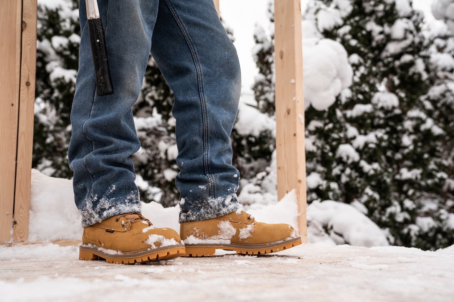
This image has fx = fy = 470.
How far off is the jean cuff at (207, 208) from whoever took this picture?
The camera is 1191 millimeters from the jean cuff at (207, 208).
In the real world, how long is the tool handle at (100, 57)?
My estimate is 177 millimeters.
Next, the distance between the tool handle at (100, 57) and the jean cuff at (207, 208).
Straight line: 448 millimeters.
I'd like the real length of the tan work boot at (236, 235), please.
Best guess, 305 millimeters.
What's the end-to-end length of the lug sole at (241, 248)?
It measures roughly 291 millimeters.
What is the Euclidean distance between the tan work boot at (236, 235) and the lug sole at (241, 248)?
~35 millimeters
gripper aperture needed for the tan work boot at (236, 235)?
Maybe 103 millimeters.
